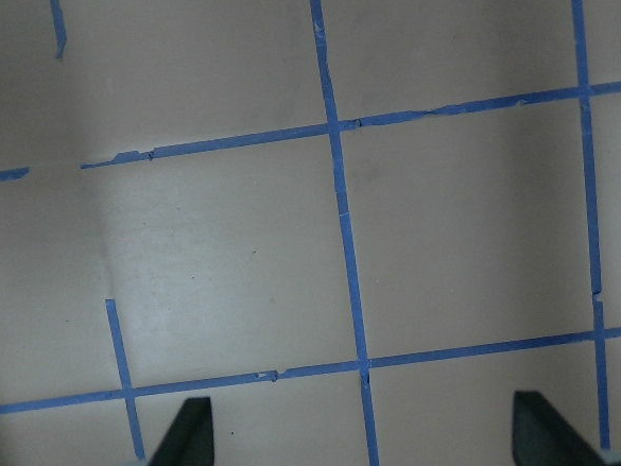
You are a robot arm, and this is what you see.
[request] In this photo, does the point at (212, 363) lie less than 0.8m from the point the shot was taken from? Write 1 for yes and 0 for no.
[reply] 1
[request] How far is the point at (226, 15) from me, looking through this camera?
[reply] 0.46m.
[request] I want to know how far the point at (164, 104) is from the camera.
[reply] 0.48m.
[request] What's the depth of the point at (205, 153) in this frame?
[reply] 0.48m.
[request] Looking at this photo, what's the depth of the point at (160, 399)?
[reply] 0.52m.
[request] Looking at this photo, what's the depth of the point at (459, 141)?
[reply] 0.47m.
